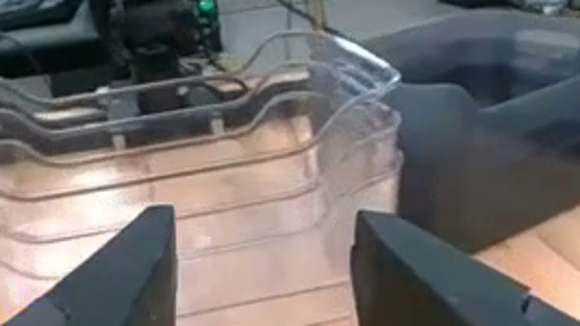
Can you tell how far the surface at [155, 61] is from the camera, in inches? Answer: 28.1in from the camera.
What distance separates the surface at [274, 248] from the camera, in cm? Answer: Roughly 37.2cm.
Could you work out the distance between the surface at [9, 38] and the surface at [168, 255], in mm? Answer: That's roughly 1066mm.
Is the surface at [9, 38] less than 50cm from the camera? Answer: No.
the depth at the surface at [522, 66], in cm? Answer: 60.1cm.
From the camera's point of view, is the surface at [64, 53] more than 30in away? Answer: Yes.
